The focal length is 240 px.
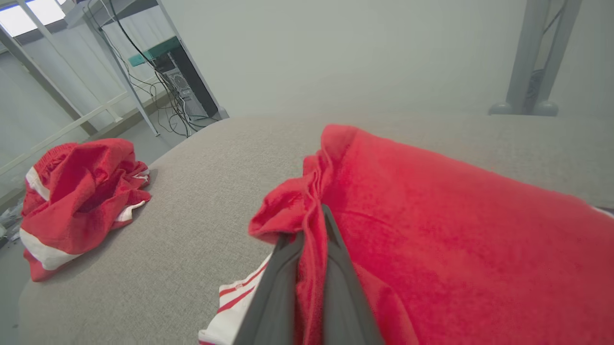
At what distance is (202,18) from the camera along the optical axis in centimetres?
70.5

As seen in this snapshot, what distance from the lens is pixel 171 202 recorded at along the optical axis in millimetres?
305

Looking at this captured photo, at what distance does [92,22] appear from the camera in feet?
3.688

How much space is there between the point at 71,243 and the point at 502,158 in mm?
442

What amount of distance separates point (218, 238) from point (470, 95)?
0.552 metres

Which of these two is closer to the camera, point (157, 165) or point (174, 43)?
point (157, 165)

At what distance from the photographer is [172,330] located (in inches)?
6.97

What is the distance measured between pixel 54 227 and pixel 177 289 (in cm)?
17.7

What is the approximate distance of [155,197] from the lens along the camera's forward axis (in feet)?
1.087

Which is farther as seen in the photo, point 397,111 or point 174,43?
point 174,43

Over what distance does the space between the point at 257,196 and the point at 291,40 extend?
0.530 metres

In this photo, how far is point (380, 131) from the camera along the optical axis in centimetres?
28.4

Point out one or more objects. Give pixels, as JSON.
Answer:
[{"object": "red cloth", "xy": [431, 215]}]

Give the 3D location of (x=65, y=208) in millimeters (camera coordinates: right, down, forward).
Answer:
(-269, 19, 255)

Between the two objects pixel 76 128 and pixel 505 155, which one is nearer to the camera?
pixel 505 155

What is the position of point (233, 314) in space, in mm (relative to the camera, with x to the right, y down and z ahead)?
(-45, 77, 147)

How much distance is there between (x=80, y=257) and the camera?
29.4 cm

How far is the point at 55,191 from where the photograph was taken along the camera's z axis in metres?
0.272
